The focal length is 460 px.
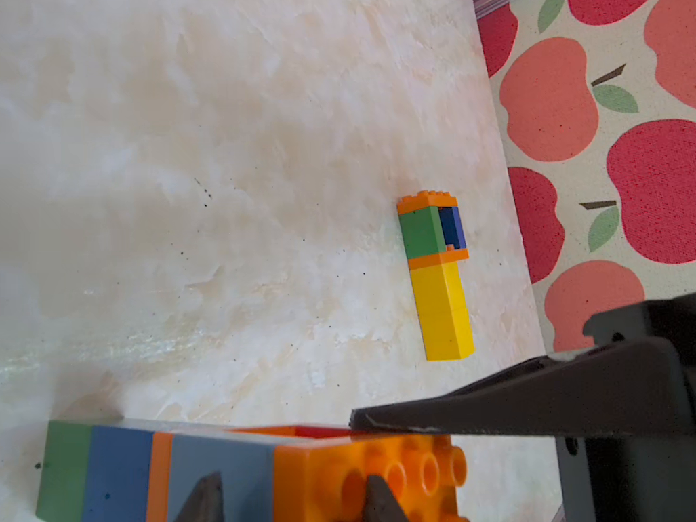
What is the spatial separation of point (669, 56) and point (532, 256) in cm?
31.7

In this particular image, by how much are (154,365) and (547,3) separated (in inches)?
32.66

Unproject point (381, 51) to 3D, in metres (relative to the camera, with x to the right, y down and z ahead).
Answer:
(0.032, -0.201, 0.463)

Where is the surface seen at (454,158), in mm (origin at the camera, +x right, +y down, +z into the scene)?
(124, -117, 567)

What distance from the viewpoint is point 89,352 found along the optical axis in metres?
0.183

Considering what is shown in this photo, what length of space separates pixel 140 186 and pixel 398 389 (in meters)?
0.251

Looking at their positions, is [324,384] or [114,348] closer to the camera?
[114,348]

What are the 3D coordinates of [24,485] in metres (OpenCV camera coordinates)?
(-0.119, 0.077, 0.157)

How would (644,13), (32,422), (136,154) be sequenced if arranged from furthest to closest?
1. (644,13)
2. (136,154)
3. (32,422)

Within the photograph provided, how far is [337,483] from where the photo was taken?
90 mm

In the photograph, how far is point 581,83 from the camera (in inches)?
29.43

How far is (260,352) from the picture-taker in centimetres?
26.3

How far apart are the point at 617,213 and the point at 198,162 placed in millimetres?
674

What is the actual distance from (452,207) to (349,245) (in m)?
0.142

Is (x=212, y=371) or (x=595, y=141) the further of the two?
(x=595, y=141)

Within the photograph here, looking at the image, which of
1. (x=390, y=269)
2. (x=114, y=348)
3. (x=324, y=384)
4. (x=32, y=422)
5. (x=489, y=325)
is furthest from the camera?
(x=489, y=325)

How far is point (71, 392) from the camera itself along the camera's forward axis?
0.175 metres

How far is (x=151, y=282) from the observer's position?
212mm

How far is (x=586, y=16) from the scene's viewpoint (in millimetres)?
742

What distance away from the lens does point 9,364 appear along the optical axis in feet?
0.521

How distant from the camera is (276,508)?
0.090 metres

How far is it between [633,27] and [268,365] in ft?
2.435

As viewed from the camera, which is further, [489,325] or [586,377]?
[489,325]
